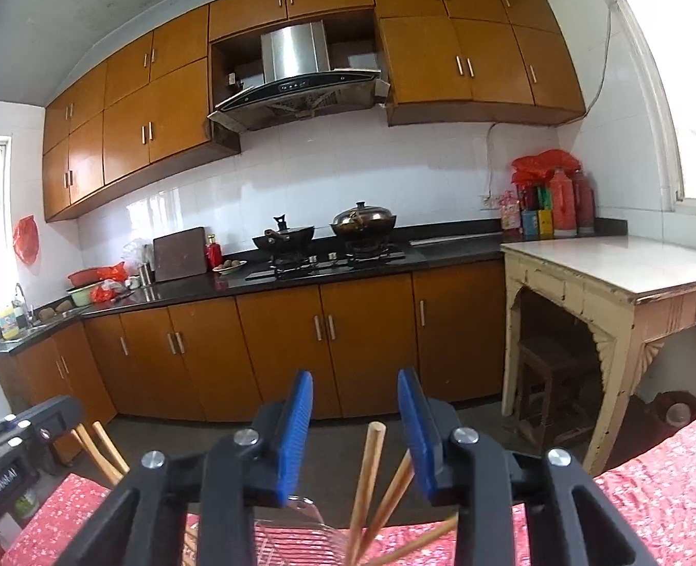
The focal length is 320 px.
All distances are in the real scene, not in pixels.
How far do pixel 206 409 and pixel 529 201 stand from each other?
6.847ft

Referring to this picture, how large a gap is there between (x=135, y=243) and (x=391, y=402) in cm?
188.1

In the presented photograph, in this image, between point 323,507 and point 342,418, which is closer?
point 323,507

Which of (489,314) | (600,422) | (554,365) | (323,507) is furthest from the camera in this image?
(489,314)

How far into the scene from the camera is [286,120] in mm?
1611

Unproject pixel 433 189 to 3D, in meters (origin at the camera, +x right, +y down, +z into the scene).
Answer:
(0.477, -0.533, 1.686)

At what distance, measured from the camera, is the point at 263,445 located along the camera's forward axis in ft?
0.228

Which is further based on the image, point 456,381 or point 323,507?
point 456,381

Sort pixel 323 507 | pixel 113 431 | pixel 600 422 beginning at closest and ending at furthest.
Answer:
pixel 600 422
pixel 323 507
pixel 113 431

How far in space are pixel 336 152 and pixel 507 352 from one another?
1.355 meters

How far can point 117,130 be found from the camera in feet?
4.367

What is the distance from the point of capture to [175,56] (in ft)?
4.034

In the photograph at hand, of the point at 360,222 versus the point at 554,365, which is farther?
the point at 360,222

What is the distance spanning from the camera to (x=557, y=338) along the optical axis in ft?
3.264

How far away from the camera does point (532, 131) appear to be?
5.141 feet

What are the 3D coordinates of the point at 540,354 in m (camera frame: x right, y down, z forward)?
(0.658, 0.236, 0.918)

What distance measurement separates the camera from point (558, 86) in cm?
116.6

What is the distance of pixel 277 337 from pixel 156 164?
1158 mm

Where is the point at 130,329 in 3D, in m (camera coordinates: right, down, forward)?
(-1.140, 0.223, 1.361)

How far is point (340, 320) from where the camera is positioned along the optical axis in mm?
1285

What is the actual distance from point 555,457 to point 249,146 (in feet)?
6.400

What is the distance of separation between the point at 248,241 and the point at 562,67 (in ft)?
6.916

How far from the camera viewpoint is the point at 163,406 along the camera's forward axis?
1468 millimetres
